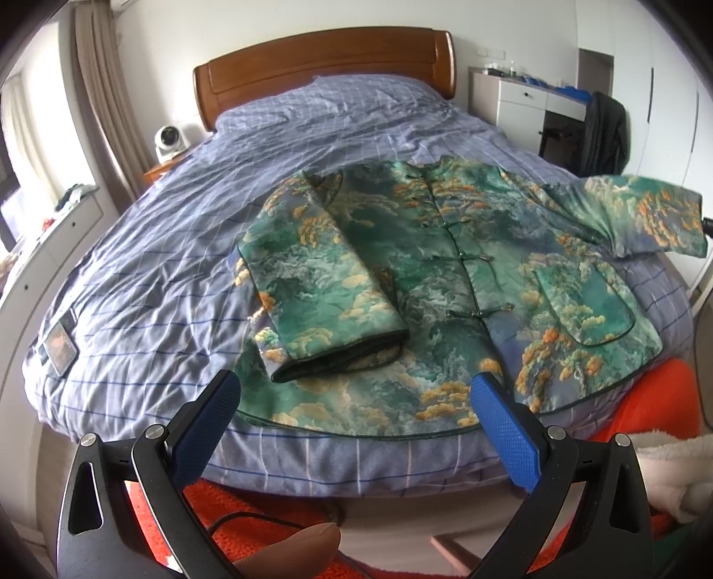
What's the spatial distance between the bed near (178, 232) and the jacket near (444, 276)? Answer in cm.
The distance is about 53.9 cm.
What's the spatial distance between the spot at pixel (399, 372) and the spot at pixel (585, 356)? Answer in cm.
The distance is about 21.6 cm.
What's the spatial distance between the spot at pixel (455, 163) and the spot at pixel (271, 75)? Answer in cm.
The distance is about 156.9 cm.
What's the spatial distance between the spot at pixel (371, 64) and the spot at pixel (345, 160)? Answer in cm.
The distance is about 129.4 cm.
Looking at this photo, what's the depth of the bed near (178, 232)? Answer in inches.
I'd estimate 19.7 in.
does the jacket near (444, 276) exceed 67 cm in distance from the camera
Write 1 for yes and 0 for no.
0
